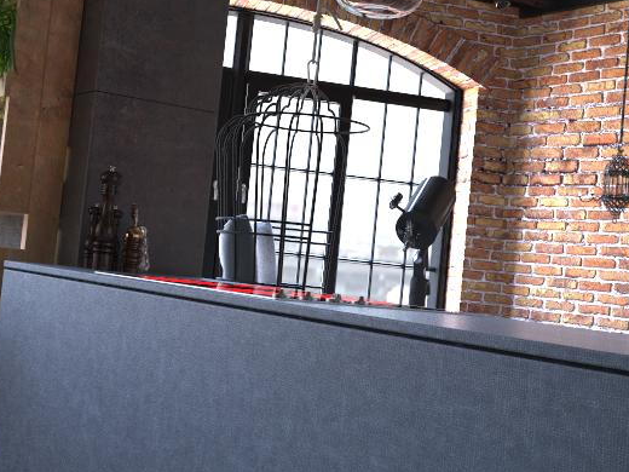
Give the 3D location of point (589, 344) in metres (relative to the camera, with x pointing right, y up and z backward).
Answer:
(0.35, -0.14, -1.39)

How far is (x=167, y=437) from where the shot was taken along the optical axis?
2.04m

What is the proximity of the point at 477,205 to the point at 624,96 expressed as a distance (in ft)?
4.14

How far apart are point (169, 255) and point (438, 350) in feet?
5.90

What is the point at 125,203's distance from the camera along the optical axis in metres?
3.07

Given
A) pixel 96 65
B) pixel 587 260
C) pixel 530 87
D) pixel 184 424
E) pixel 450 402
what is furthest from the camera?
pixel 530 87

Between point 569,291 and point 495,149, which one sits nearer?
point 569,291

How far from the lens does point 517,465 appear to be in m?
1.33

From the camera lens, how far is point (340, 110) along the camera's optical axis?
662 cm

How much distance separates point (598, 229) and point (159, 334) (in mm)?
4408

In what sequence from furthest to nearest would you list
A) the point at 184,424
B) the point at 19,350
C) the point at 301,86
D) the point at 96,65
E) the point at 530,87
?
the point at 530,87 → the point at 301,86 → the point at 96,65 → the point at 19,350 → the point at 184,424

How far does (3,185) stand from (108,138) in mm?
328

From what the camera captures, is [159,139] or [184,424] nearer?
[184,424]

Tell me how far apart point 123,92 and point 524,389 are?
6.52ft

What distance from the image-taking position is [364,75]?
4449cm

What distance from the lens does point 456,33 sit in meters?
6.59

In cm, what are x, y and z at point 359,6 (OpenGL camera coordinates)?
(10, 48, -225)

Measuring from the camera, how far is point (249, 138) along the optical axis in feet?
21.1

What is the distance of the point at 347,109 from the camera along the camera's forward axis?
664cm

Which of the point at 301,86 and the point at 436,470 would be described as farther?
the point at 301,86

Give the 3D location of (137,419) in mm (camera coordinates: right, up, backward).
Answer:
(-355, -367, -2147)

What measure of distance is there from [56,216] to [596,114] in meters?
3.92

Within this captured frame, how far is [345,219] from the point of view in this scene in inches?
1744
